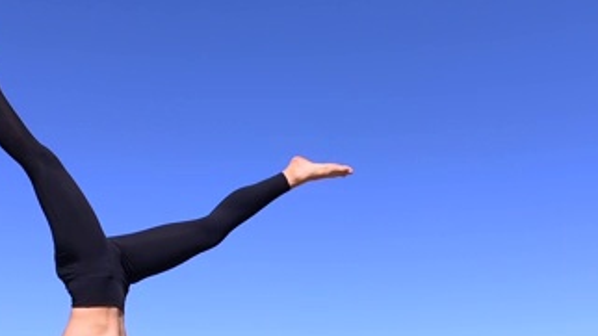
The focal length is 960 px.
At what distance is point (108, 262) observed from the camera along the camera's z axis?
21.3 ft

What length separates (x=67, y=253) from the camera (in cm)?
647

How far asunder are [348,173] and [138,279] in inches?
82.7

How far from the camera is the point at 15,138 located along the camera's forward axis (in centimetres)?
653

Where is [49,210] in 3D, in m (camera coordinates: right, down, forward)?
(-1.71, 0.29, 6.51)

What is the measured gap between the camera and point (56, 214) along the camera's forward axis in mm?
6499

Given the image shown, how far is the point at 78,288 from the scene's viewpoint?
21.0 ft

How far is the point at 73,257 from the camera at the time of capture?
6.46 meters

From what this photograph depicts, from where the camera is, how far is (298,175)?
765cm

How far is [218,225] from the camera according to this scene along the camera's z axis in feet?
23.3

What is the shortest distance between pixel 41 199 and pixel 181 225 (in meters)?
1.04

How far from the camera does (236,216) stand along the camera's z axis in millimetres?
7270

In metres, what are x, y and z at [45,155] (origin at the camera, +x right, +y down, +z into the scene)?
(-1.76, -0.09, 6.63)

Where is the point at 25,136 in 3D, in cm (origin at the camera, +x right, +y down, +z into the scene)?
(-188, -22, 655)
